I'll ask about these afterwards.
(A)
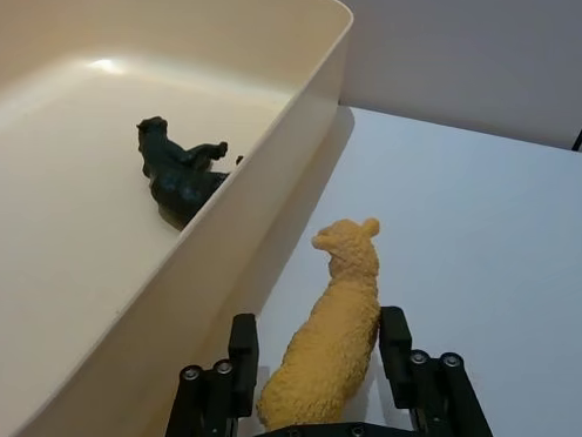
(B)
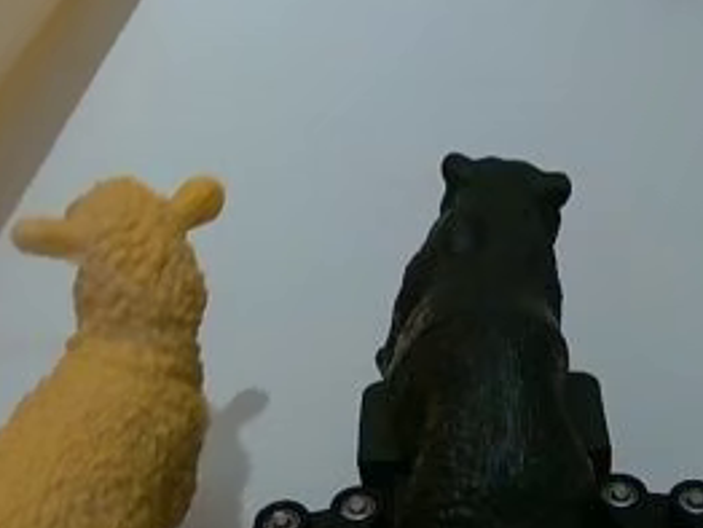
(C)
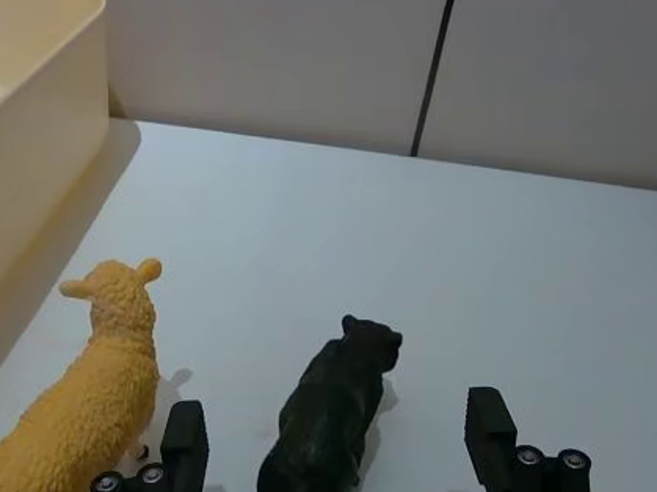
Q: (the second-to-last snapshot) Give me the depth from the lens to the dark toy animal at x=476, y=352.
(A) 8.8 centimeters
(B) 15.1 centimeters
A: B
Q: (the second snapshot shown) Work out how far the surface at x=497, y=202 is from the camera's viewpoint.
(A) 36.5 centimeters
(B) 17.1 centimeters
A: B
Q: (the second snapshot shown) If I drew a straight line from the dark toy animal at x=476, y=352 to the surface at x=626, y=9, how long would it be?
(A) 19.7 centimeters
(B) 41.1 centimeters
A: A
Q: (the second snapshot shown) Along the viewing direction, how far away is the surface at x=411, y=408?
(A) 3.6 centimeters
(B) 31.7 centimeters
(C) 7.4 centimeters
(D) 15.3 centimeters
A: D
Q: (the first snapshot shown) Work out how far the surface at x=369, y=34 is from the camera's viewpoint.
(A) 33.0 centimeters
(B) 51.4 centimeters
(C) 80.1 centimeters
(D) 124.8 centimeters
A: A
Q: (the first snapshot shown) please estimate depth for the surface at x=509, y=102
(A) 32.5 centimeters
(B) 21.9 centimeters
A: A
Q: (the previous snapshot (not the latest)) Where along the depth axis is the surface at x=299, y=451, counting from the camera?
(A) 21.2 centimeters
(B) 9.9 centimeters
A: A
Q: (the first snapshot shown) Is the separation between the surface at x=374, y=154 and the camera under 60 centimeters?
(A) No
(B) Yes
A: B
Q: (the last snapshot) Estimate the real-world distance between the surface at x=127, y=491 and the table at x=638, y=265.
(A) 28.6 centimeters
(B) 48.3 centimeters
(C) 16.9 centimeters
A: A
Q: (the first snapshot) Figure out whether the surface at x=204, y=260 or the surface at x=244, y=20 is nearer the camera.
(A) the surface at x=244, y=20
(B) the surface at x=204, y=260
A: B
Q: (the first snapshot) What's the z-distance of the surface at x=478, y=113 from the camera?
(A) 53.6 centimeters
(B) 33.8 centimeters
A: B
